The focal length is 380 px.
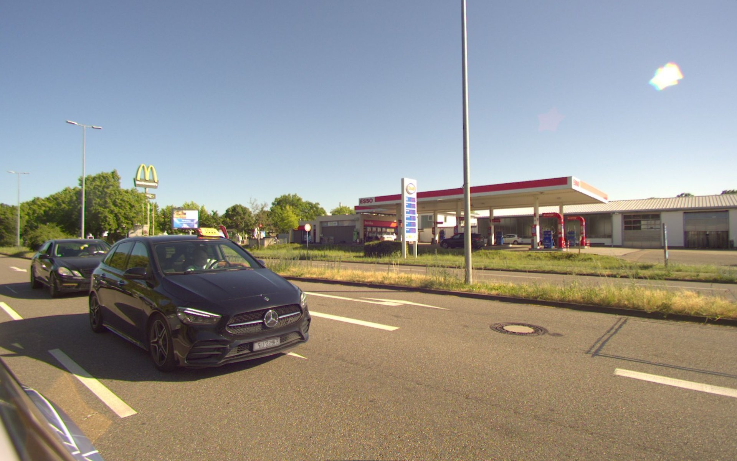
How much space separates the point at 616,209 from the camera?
1933 inches

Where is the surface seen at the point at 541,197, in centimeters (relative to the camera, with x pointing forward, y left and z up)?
(3754, -1754, 303)

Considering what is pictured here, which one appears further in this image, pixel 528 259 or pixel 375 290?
pixel 528 259

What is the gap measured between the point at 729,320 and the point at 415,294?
5.72 meters

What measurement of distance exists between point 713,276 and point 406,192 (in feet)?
64.1

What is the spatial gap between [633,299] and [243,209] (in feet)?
233

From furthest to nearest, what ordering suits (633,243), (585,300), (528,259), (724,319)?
(633,243)
(528,259)
(585,300)
(724,319)

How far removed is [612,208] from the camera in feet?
166

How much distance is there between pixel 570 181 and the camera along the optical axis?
30.9m

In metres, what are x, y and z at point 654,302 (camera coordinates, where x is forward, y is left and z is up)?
(6.90, -5.25, -1.28)

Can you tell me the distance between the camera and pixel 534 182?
32.6m

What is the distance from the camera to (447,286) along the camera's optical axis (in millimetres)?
9819

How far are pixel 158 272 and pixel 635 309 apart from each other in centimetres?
788

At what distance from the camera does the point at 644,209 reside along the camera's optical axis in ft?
154

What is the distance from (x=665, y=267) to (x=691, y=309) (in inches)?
691

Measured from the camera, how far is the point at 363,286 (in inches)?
436

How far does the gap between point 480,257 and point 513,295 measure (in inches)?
943

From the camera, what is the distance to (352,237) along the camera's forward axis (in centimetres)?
5615

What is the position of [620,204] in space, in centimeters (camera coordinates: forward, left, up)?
(5390, -3623, 343)

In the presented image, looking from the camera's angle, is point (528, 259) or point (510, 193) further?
point (510, 193)

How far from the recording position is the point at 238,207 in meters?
72.6

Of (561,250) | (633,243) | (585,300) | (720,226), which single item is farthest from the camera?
(633,243)

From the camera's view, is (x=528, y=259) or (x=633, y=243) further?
(x=633, y=243)
